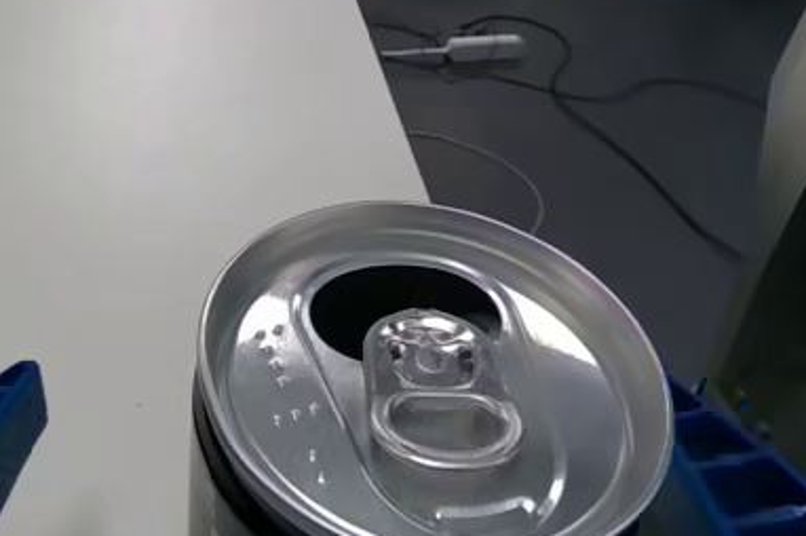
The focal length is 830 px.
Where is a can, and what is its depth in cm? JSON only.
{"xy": [404, 486], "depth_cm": 7.9}
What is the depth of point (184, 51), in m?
0.366
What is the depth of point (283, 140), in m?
0.316
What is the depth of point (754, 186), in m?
1.866
